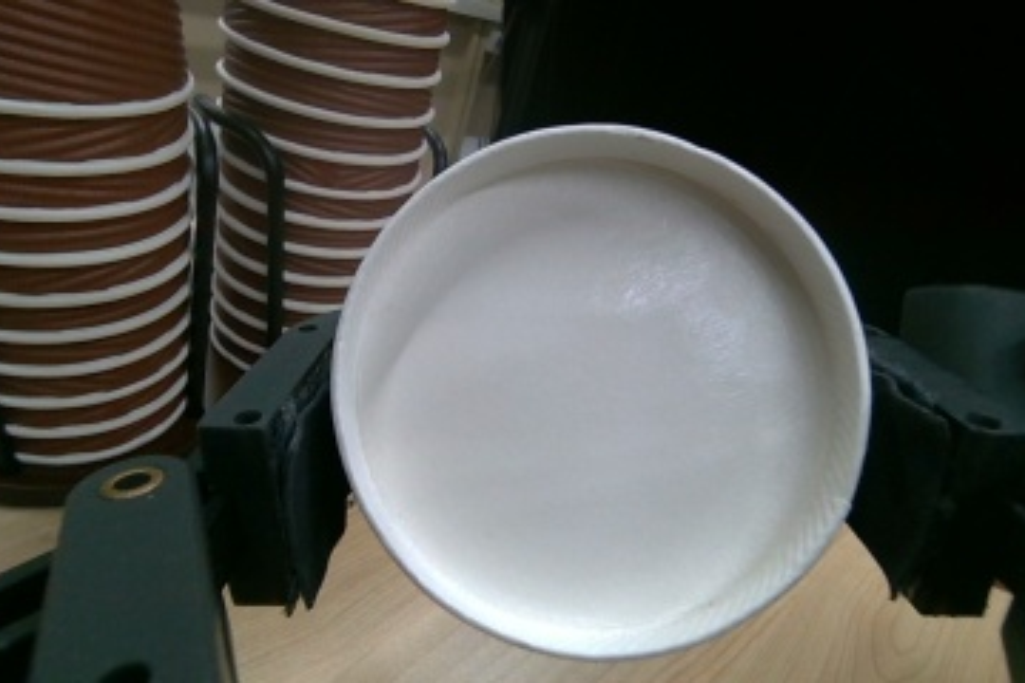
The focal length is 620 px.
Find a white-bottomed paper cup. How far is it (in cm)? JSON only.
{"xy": [602, 385], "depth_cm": 8.9}
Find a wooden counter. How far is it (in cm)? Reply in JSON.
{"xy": [382, 641], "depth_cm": 21.6}
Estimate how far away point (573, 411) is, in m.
0.089
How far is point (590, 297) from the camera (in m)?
0.091
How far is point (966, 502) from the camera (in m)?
0.070
